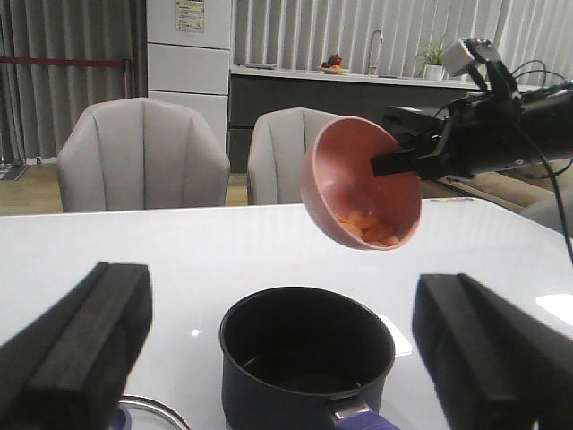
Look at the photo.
<question>How far away does the point at (75,151) sit from the point where this was shot? No need to be exact. Reply in plain English.</question>
<answer>Maybe 48 inches.</answer>
<question>am i right that the point at (4,391) is further from camera than the point at (355,155)
Reply YES or NO.</question>
<answer>NO</answer>
<question>Now find how far the point at (412,377) is from the point at (355,155). No need to be exact. Reply in plain English.</question>
<answer>About 10 inches apart.</answer>
<question>What's the z-distance of the point at (412,377) from the camera? No need to be exact. Reply in plain English.</question>
<answer>Looks like 20 inches.</answer>
<question>Now find how far the point at (382,222) is from the point at (81,157). No need to be exact. Reply in plain English.</question>
<answer>They're about 42 inches apart.</answer>
